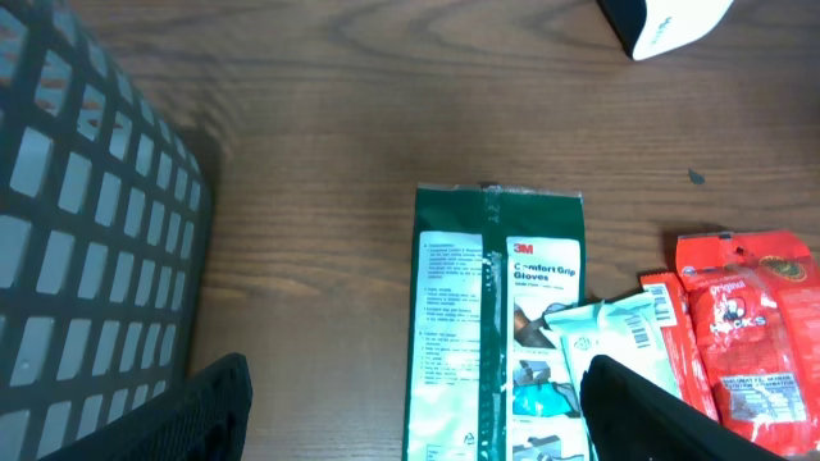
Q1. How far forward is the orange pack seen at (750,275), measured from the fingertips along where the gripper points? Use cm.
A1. Roughly 18.8 centimetres ahead of the tips.

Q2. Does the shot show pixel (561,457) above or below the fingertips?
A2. In the shot, pixel (561,457) is below the fingertips.

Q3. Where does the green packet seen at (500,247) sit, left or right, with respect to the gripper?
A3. Pretty sure it's right.

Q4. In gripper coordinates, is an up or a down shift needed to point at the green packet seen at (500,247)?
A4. Move down.

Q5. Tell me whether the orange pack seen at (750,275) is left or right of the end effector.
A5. Easy: right.

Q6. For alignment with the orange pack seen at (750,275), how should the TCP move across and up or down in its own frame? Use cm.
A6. Move the gripper 24.9 centimetres right and 9.1 centimetres down.

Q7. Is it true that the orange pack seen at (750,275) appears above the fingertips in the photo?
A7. Yes.

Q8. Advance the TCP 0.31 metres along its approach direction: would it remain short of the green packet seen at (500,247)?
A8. no

